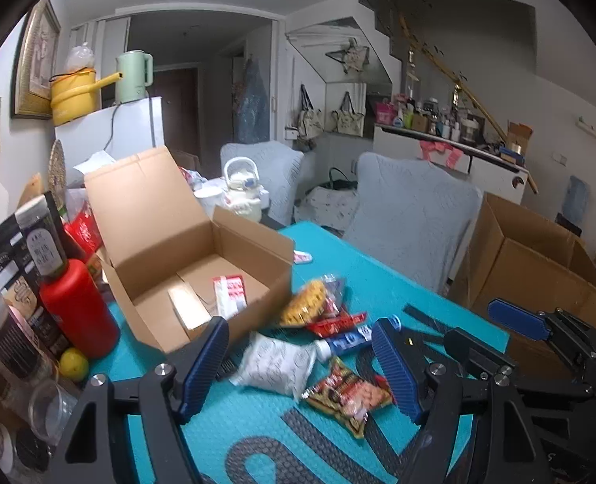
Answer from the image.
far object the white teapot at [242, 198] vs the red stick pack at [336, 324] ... the white teapot
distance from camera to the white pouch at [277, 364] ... 0.275 meters
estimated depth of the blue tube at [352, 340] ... 0.324 meters
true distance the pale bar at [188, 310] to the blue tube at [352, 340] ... 0.255 meters
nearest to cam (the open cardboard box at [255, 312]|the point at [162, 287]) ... the open cardboard box at [255, 312]
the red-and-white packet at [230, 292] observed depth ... 0.421 meters
